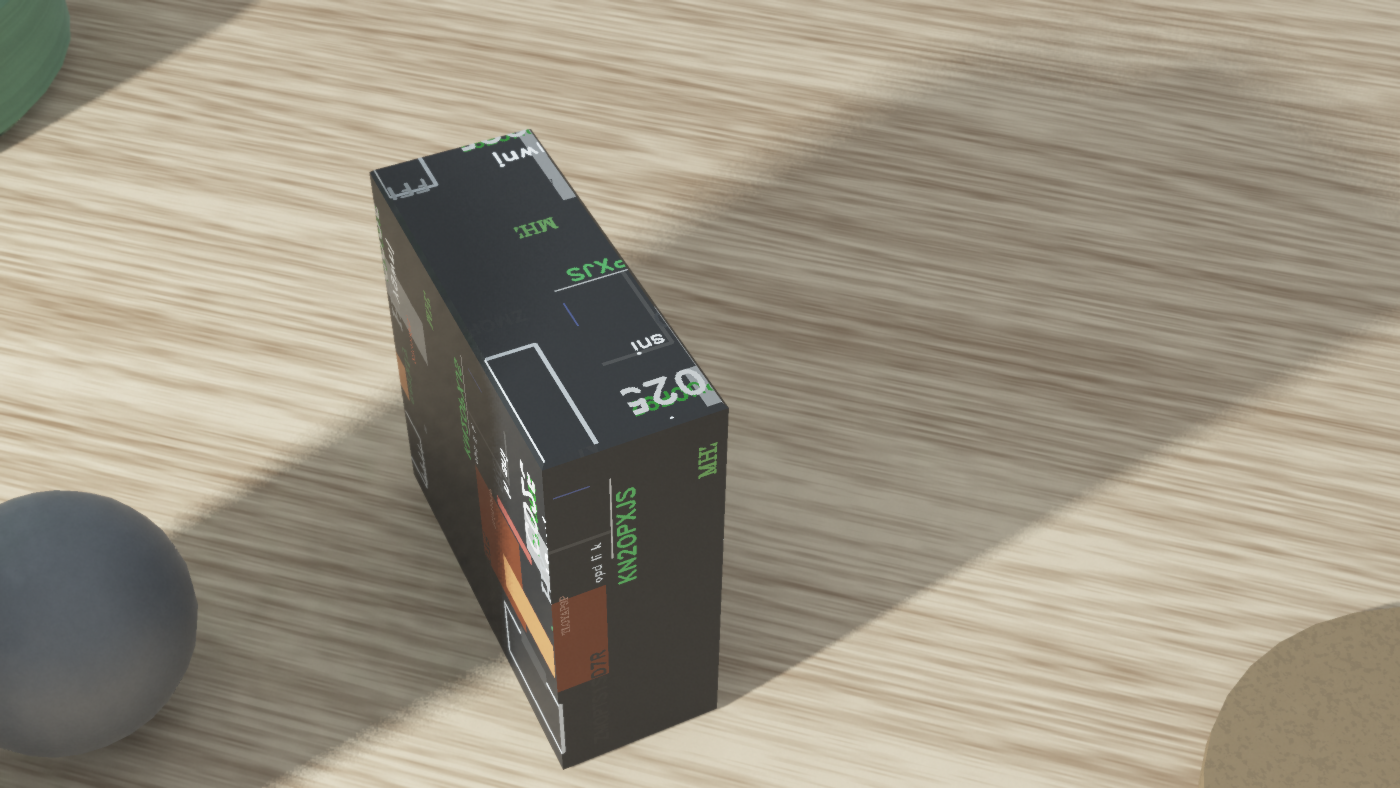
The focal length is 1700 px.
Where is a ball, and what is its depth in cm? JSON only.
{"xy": [87, 622], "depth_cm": 25.8}
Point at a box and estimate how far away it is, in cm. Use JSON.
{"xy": [558, 441], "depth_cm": 23.4}
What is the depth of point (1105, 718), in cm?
29.2
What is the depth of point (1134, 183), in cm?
40.1
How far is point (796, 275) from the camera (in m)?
0.38
